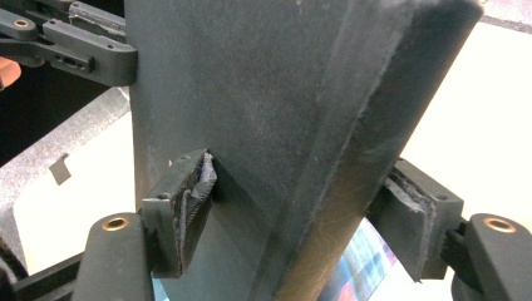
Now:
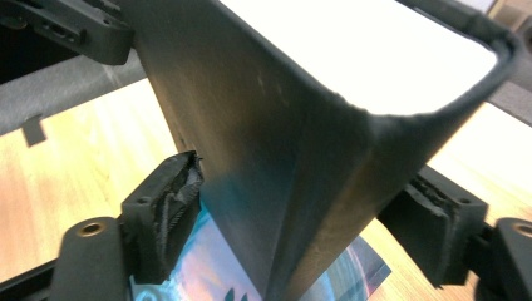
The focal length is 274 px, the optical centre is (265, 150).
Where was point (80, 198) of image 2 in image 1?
hidden
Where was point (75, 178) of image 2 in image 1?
[99, 204]
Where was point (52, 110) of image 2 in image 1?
hidden
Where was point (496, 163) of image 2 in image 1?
[526, 97]
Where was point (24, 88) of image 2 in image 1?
[67, 133]
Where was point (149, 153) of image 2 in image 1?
hidden
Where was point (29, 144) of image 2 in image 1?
[59, 182]
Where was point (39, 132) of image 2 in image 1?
[65, 170]
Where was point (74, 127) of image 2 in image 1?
[92, 158]
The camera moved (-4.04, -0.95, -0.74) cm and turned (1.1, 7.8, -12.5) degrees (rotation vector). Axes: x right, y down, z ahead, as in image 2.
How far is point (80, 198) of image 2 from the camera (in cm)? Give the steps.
Same point in image 1: hidden, so can't triangulate
Estimated depth ~ 29.1 cm
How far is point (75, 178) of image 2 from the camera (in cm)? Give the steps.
Same point in image 1: (99, 204)
Lens distortion: small
With the camera's turn undone = (99, 204) rotated by (-1.1, -7.8, 12.5) degrees = (33, 170)
Parallax in x = 33 - 75 = -42 px
Pixels from centre = 33 - 265 = -232 px
Depth = (focal length * move right - pixels from centre * move ahead) / parallax = (274 * (-4.04) - (-232) * (-0.74)) / (-42) = (-1106.96 - 171.68) / (-42) = -1278.64 / (-42) = 30.4 cm
